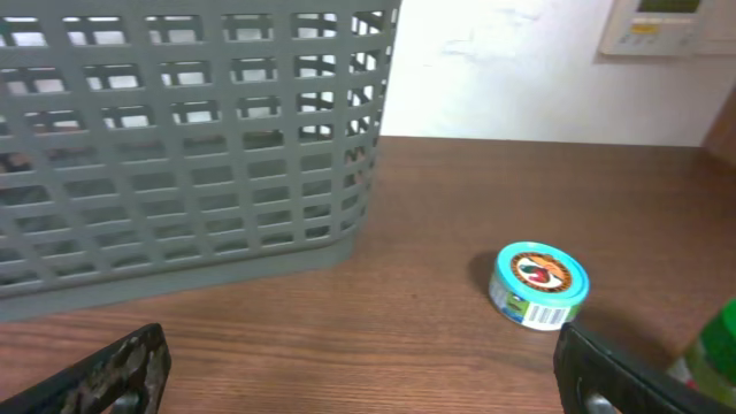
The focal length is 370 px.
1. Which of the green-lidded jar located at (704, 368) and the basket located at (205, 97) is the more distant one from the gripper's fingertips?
green-lidded jar
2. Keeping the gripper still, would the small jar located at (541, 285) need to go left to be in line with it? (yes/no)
yes
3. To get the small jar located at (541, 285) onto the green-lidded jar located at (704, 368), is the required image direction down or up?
down
